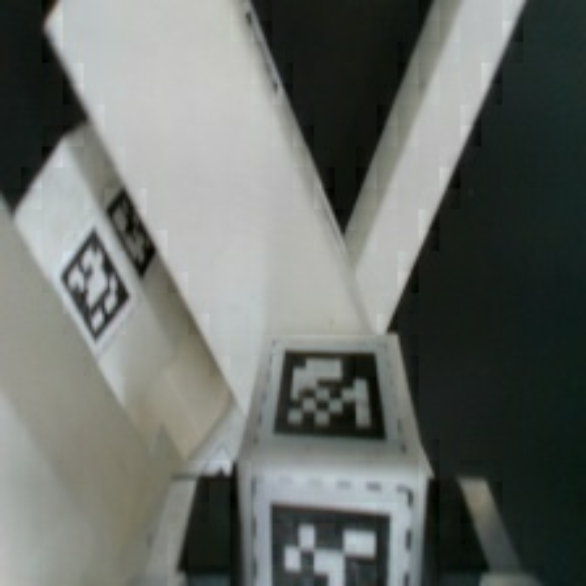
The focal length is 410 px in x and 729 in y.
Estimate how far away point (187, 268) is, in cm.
9.4
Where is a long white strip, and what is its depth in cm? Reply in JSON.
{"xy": [459, 51], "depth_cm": 15.8}
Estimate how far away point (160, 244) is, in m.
0.09
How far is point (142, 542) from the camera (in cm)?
11.1
